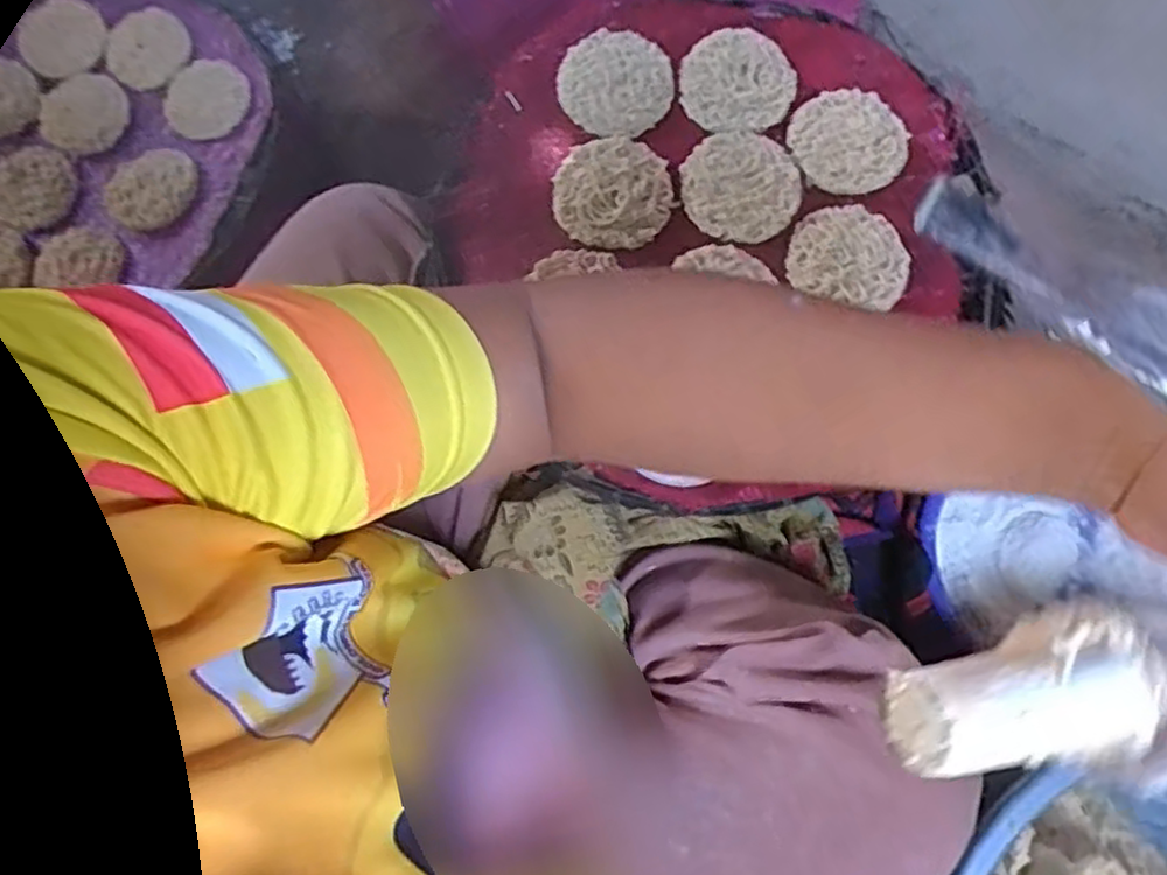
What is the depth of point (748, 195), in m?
0.547
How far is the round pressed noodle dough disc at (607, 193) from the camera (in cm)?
54.7
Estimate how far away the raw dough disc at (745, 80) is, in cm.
56.8
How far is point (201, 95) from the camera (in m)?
0.719
